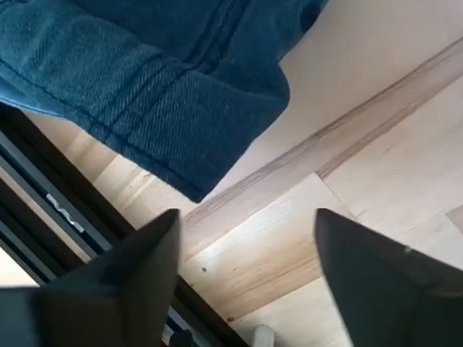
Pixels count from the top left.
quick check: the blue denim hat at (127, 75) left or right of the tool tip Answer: Left, judging by the image.
